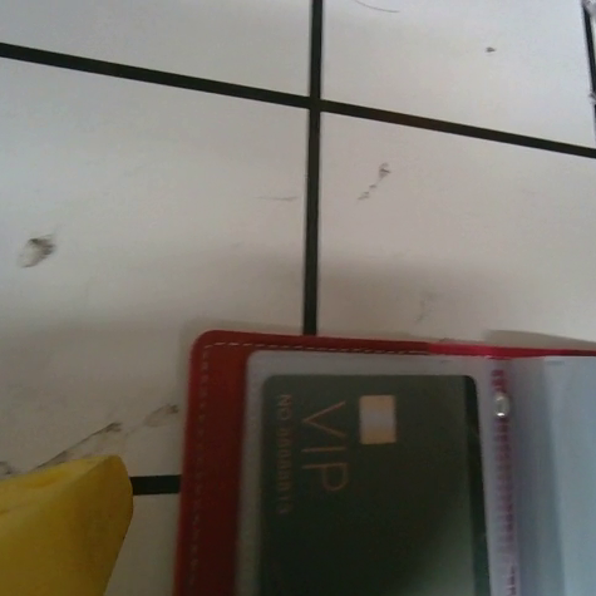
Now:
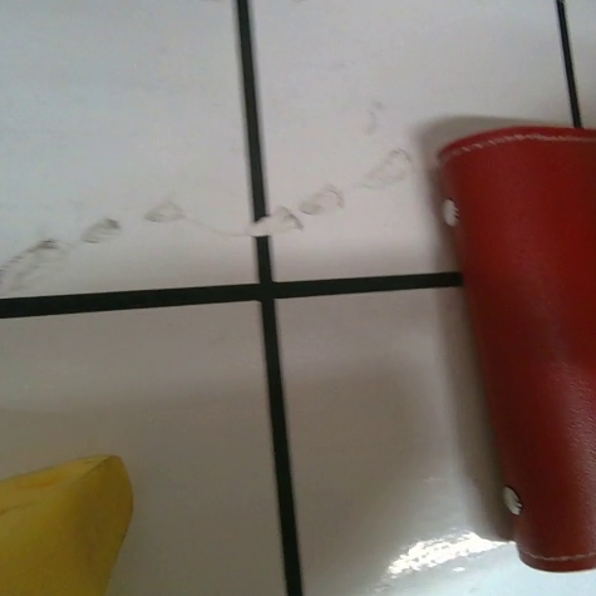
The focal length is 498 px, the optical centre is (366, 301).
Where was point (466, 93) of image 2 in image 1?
[513, 282]
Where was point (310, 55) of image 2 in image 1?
[369, 249]
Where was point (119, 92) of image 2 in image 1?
[195, 285]
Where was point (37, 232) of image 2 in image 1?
[105, 416]
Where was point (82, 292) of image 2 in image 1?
[137, 475]
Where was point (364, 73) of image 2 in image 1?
[418, 265]
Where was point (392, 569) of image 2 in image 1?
out of view
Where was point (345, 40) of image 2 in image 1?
[403, 234]
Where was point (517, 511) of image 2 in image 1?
out of view
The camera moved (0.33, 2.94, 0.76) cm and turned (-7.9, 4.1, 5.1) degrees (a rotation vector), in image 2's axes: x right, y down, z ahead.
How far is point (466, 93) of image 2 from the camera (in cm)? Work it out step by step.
Same point in image 1: (513, 282)
Lens distortion: small
Without the rotation = (513, 282) rotated by (7.9, -4.1, -5.1) degrees = (472, 202)
Disparity in y = 202 - 93 = 109 px
Pixels from centre = 202 - 301 = -99 px
Depth = (focal length * move down - pixels from centre * move ahead) / disparity = (498 * 2.94 - (-99) * 0.76) / 109 = (1464.12 - (-75.24)) / 109 = 1539.36 / 109 = 14.1 cm
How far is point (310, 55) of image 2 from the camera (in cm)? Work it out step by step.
Same point in image 1: (369, 249)
Lens distortion: small
Without the rotation = (369, 249) rotated by (7.9, -4.1, -5.1) degrees = (325, 180)
Disparity in y = 180 - 55 = 125 px
Pixels from centre = 180 - 301 = -121 px
Depth = (focal length * move down - pixels from centre * move ahead) / disparity = (498 * 2.94 - (-121) * 0.76) / 125 = (1464.12 - (-91.96)) / 125 = 1556.08 / 125 = 12.4 cm
